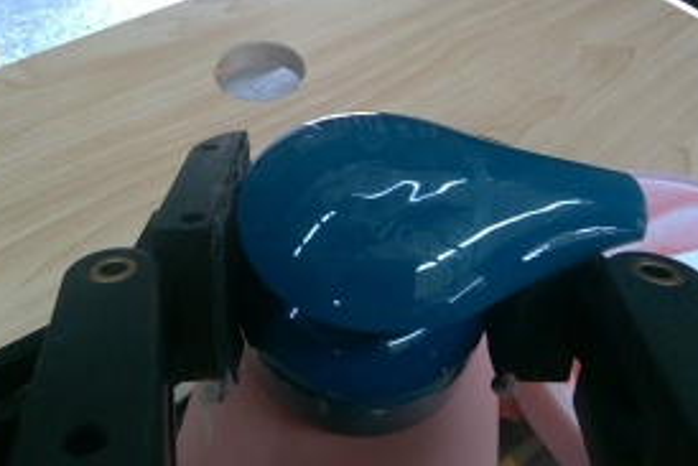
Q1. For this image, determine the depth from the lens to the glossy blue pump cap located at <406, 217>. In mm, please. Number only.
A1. 75

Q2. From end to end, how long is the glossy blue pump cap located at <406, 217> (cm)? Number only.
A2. 5.6

